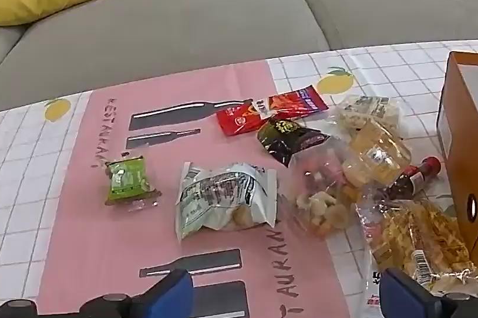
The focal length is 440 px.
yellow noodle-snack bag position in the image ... (424, 245)
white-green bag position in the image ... (225, 201)
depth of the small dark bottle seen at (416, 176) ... 436 mm
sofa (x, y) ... (225, 16)
